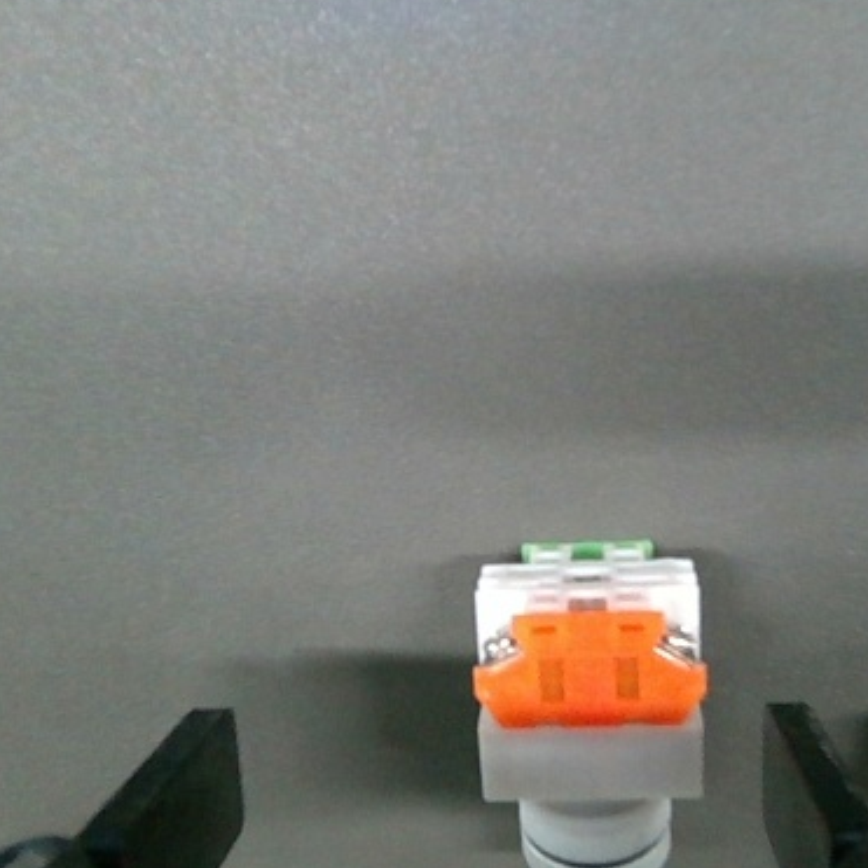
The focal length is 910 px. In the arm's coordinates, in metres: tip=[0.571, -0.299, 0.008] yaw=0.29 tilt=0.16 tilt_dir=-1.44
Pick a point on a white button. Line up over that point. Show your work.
White button: pixel (588, 724)
Spot straight below the gripper: (504, 767)
Error right in the image ≈ 0.016 m
Error up in the image ≈ 0.018 m
Image right, in the arm's axes = (cos(yaw), sin(yaw)) = (cos(0.29), sin(0.29)) = (0.958, 0.286)
Image up, in the arm's axes = (-sin(yaw), cos(yaw)) = (-0.286, 0.958)
Move = error right × image right + error up × image up = 0.016 × (0.958, 0.286) + 0.018 × (-0.286, 0.958) = (0.010, 0.022) m
Goal = tip + move = (0.571, -0.299) + (0.010, 0.022) = (0.581, -0.277) m
Length of the move = √(0.010² + 0.022²) = 0.024 m
Lined up to begin with (within 0.02 m)? 0.024 ≥ 0.02, so no
